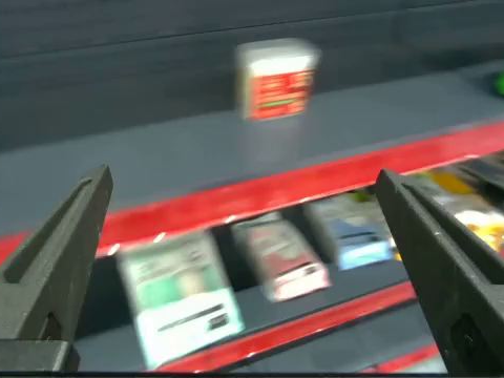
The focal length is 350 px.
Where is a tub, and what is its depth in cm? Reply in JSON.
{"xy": [275, 78], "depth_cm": 42.3}
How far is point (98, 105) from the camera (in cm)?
53.3
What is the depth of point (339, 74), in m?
0.562
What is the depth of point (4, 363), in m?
0.061
